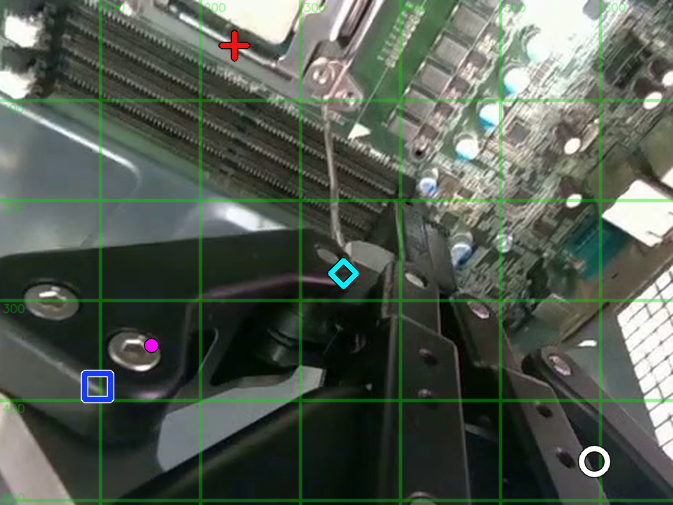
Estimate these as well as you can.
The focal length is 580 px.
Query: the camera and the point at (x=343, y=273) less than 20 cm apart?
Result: yes
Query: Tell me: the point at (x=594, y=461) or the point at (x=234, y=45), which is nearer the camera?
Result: the point at (x=594, y=461)
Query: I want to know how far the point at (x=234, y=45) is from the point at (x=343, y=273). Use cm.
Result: 12.1 cm
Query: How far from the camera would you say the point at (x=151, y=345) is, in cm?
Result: 7.5 cm
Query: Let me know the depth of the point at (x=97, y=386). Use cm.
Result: 6.8 cm
